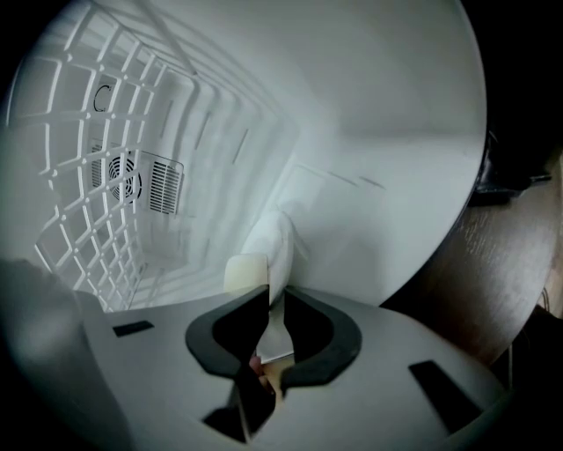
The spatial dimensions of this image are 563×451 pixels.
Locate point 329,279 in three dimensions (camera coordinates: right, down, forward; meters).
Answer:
(0.034, 0.039, 0.085)

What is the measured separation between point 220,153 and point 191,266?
0.839ft

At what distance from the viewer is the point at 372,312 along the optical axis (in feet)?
0.20

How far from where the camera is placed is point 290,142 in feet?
0.61

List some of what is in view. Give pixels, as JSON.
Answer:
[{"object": "fan vent", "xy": [128, 182]}, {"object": "white wire rack", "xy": [78, 131]}]

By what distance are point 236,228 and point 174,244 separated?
13.9 cm

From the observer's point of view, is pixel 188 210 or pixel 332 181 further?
pixel 188 210

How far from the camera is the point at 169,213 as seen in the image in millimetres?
197

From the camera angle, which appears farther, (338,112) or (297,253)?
(297,253)

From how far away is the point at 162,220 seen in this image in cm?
19.9

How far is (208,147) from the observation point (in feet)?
0.54

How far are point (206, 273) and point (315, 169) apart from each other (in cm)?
31.7

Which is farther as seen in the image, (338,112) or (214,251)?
(214,251)

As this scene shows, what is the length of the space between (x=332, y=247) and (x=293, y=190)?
0.289ft

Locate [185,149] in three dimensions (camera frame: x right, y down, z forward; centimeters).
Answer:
(-13.9, -10.7, 15.5)

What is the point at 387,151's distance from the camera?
6.6cm

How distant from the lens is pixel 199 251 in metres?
0.26

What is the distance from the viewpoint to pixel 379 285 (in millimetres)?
57
